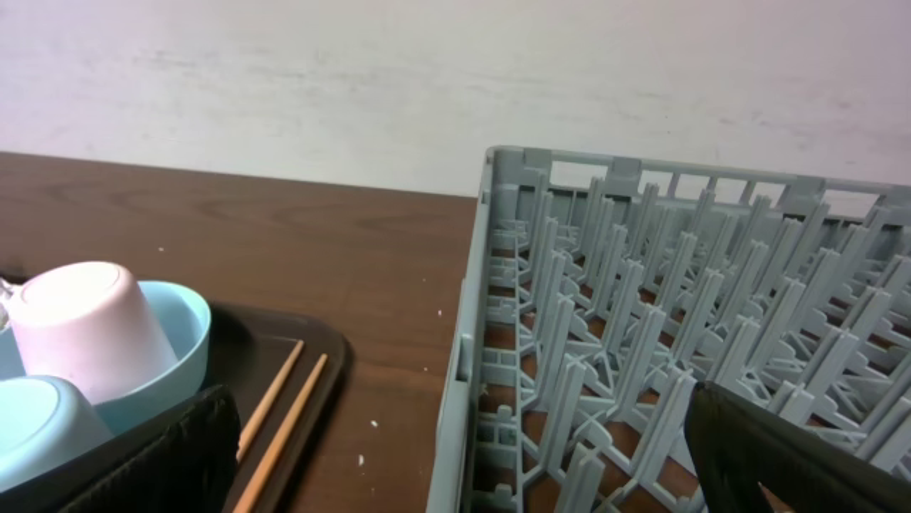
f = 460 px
Is the fingertip distance to the small light blue bowl at [178, 305] shorter than 0.4 meters?
Answer: yes
